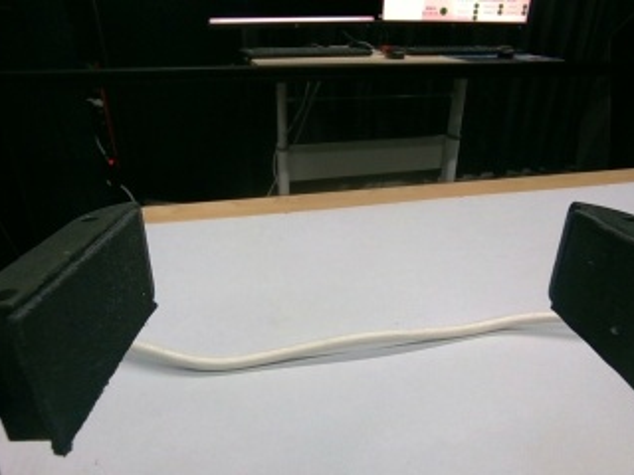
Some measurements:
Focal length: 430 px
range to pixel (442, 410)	223 mm
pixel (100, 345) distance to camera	74 mm
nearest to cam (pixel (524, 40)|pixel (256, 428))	pixel (256, 428)
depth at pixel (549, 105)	2396 mm
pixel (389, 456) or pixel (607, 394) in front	pixel (389, 456)
